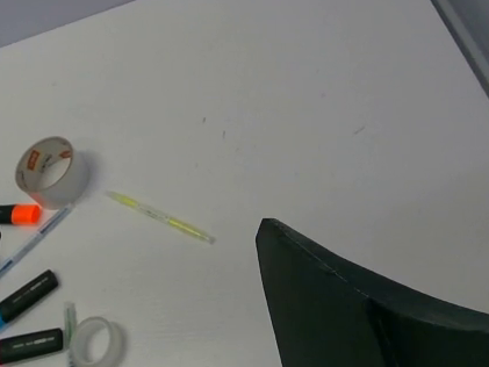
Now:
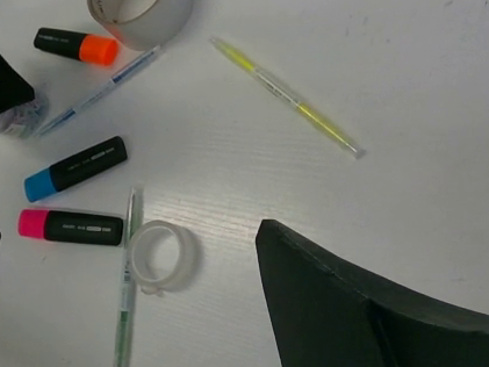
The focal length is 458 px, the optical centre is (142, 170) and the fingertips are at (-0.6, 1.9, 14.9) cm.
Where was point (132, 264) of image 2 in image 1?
[75, 355]
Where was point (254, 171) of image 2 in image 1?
[148, 270]
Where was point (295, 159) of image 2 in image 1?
[173, 255]
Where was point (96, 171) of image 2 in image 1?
[36, 298]
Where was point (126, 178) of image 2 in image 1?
[59, 300]
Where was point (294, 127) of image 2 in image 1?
[168, 235]
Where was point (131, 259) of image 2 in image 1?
[74, 353]
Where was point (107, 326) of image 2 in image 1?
out of view
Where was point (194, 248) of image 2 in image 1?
[120, 333]
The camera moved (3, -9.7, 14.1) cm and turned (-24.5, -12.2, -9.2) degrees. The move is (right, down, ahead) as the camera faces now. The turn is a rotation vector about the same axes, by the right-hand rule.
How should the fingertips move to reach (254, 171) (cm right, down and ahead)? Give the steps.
Same point in image 1: (148, 270)
Lens distortion: small
Corrected for the turn = (148, 270) rotated by (24.5, 12.2, 9.2) degrees = (248, 79)
Parallax in y = 79 - 171 = -92 px
Pixels from centre = 79 - 170 = -91 px
Depth = (focal length * move down - pixels from centre * move ahead) / parallax = (458 * (-9.7) - (-91) * 14.1) / (-92) = (-4442.6 - (-1283.1)) / (-92) = -3159.5 / (-92) = 34.3 cm
Right of the camera = (x - centre x) * depth / focal length = (254 - 142) * 34.3 / 458 = 8.4 cm
Down from the camera = (y - centre y) * depth / focal length = (171 - 170) * 34.3 / 458 = 0.1 cm
Offset = (right, down, depth) - fingertips = (8.4, 0.1, 34.3) - (-0.6, 1.9, 14.9) = (9.0, -1.8, 19.4) cm
Between the fingers? no
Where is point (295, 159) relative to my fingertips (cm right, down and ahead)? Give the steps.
Same point in image 1: (173, 255)
Lens distortion: small
Corrected for the turn = (173, 255) rotated by (24.5, 12.2, 9.2) degrees = (277, 68)
Parallax in y = 68 - 159 = -91 px
Pixels from centre = 68 - 170 = -102 px
Depth = (focal length * move down - pixels from centre * move ahead) / parallax = (458 * (-9.7) - (-102) * 14.1) / (-91) = (-4442.6 - (-1438.2)) / (-91) = -3004.4 / (-91) = 33.0 cm
Right of the camera = (x - centre x) * depth / focal length = (295 - 142) * 33.0 / 458 = 11.0 cm
Down from the camera = (y - centre y) * depth / focal length = (159 - 170) * 33.0 / 458 = -0.8 cm
Offset = (right, down, depth) - fingertips = (11.0, -0.8, 33.0) - (-0.6, 1.9, 14.9) = (11.6, -2.7, 18.1) cm
Between the fingers? no
